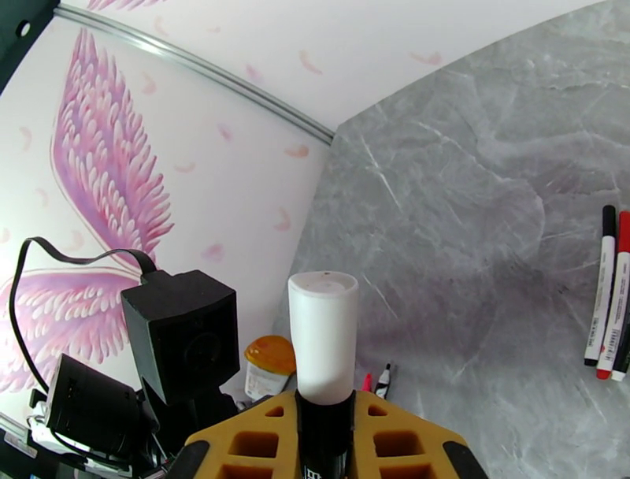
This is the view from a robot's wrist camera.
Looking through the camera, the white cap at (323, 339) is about 2.9 inches away.
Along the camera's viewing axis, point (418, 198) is 18.8 inches out.
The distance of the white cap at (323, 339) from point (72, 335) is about 29.6 inches.
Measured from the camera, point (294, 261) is 29.5 inches away.
